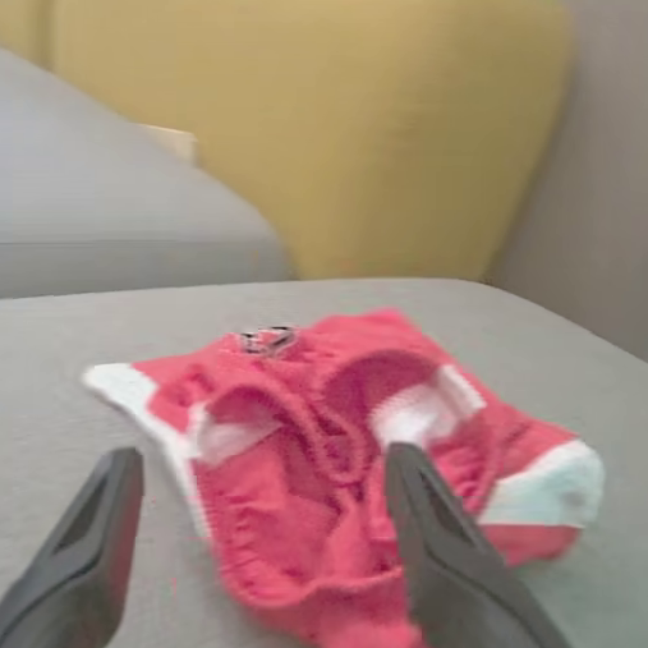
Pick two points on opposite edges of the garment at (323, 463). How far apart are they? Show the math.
Actual span: about 11.6 cm
Edges: (222, 579), (431, 341)
Span in the image = sqrt((431 - 222)^2 + (579 - 341)^2) = 317 px
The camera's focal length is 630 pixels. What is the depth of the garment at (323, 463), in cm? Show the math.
Distance = focal length * actual span / span in the image = 630 * 11.6 / 317 = 23.1 cm
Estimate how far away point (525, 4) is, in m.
0.697
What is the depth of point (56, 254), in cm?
60.8
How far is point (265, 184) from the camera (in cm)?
86.8
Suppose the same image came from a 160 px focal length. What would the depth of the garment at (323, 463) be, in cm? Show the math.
Distance = focal length * actual span / span in the image = 160 * 11.6 / 317 = 5.9 cm
